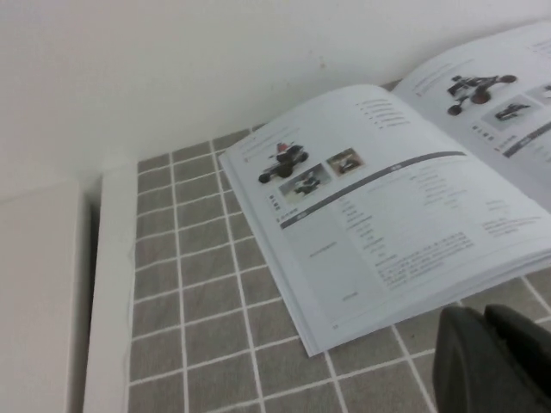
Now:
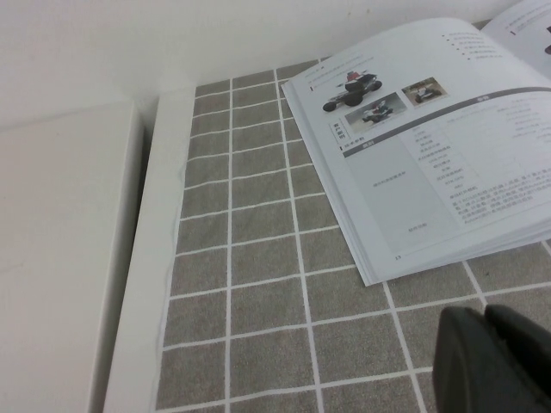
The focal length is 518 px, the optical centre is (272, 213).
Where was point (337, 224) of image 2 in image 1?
[280, 296]
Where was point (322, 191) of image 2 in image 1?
[264, 263]
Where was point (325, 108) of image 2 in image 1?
[260, 180]
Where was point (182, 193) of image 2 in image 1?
[133, 274]
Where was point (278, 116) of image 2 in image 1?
[218, 189]
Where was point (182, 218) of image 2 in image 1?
[135, 300]
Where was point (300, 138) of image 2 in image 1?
[240, 211]
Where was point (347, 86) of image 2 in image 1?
[278, 157]
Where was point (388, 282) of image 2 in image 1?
[329, 351]
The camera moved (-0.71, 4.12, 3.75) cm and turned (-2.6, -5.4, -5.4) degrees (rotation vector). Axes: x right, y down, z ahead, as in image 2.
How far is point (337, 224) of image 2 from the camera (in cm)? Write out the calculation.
Match in image 1: (280, 296)
Lens distortion: small
Corrected for the turn = (280, 296) rotated by (2.6, 5.4, 5.4) degrees = (322, 275)
Parallax in y = 275 - 224 = 51 px
Pixels from centre = 275 - 213 = 62 px
Depth = (focal length * move down - pixels from centre * move ahead) / parallax = (518 * 4.12 - 62 * 3.75) / 51 = (2134.16 - 232.5) / 51 = 1901.66 / 51 = 37.3 cm
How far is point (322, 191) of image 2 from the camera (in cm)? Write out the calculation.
Match in image 1: (264, 263)
Lens distortion: small
Corrected for the turn = (264, 263) rotated by (2.6, 5.4, 5.4) degrees = (309, 241)
Parallax in y = 241 - 191 = 50 px
Pixels from centre = 241 - 213 = 28 px
Depth = (focal length * move down - pixels from centre * move ahead) / parallax = (518 * 4.12 - 28 * 3.75) / 50 = (2134.16 - 105) / 50 = 2029.16 / 50 = 40.6 cm
